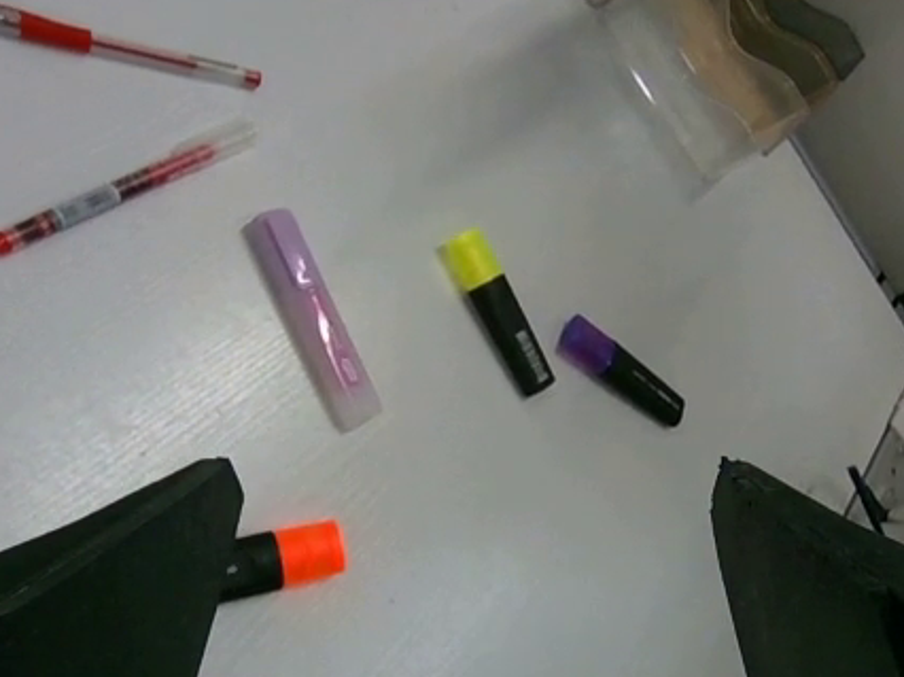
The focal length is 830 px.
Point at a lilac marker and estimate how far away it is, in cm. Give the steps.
Location: (313, 321)
Edges: (262, 213), (360, 424)
Span in the image = √((360 - 262)² + (424 - 213)²) = 233 px
Real span ≈ 11.8 cm
Depth = focal length · real span / span in the image = 830 · 11.8 / 233 = 42.0 cm
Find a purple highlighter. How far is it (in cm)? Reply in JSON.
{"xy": [620, 370], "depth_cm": 53.4}
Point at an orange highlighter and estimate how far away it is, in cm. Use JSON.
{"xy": [296, 557], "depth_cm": 38.2}
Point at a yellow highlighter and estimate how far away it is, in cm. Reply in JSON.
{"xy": [497, 310], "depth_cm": 49.0}
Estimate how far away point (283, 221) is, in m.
0.424
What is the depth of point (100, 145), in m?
0.390
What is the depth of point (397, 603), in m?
0.422
